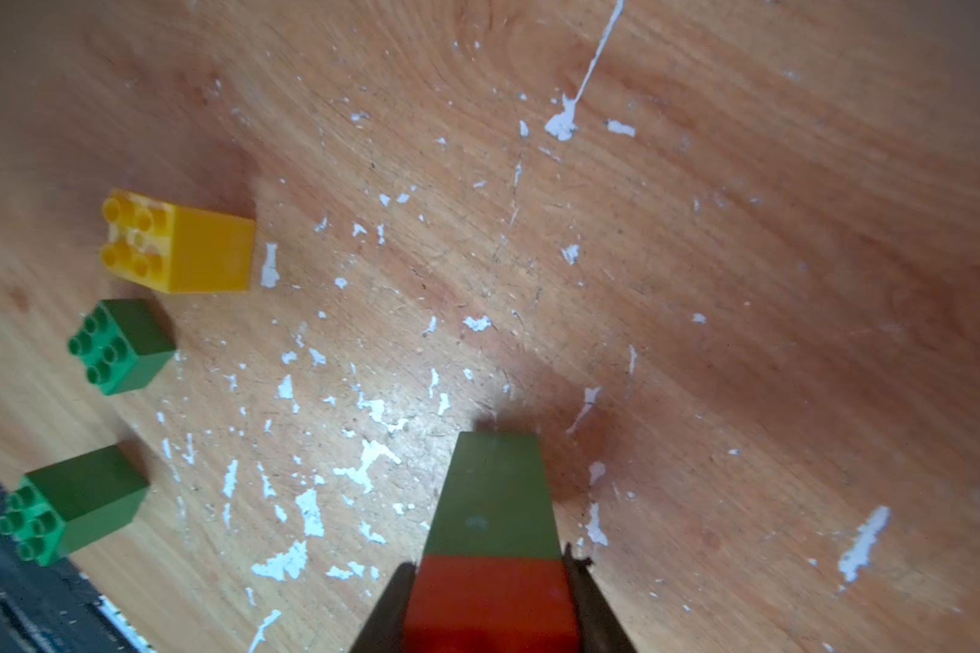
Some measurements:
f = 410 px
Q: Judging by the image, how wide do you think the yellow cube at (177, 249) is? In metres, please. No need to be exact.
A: 0.03
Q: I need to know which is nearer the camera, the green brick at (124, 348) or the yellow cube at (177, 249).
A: yellow cube
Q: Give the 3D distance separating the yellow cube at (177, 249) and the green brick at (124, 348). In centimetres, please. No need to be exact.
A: 7
